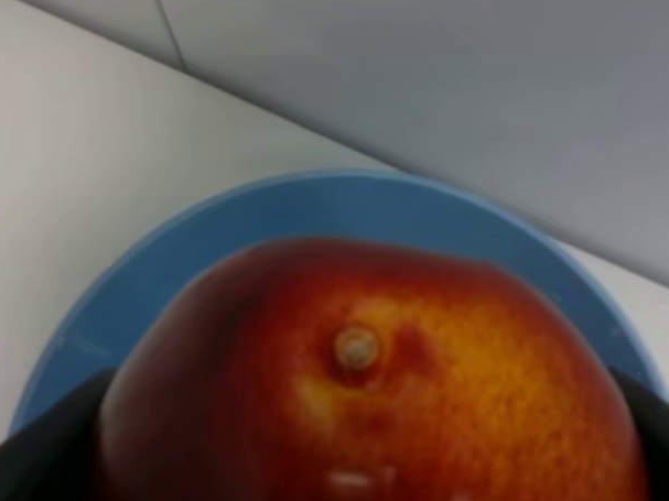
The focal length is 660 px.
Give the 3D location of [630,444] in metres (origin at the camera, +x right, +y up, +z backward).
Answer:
(0.042, -0.027, -0.094)

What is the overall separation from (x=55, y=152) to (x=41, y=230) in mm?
53

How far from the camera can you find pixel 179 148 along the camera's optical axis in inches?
15.34

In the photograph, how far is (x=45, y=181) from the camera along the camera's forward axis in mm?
387

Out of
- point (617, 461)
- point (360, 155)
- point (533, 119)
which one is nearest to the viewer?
point (617, 461)

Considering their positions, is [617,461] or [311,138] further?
[311,138]

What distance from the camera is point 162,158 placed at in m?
0.387

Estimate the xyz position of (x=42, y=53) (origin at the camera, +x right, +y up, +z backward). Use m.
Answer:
(-0.188, 0.127, -0.434)

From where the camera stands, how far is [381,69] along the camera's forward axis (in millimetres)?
288

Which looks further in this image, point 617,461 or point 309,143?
point 309,143

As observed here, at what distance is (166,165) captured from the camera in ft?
1.262

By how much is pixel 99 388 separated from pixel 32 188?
1.033 ft

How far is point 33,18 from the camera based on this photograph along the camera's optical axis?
447mm

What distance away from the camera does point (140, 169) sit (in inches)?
15.16

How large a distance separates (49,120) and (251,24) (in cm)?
16.0

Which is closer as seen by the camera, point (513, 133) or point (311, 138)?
point (513, 133)

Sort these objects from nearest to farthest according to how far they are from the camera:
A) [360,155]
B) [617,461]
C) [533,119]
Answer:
[617,461], [533,119], [360,155]

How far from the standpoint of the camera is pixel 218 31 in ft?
1.142

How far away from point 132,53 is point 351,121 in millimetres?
170

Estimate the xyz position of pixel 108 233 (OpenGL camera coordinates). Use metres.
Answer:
(-0.124, 0.009, -0.368)

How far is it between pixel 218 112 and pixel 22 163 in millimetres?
118

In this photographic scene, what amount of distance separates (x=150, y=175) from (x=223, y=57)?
78 millimetres

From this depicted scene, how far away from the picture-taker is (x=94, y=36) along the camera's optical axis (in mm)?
436
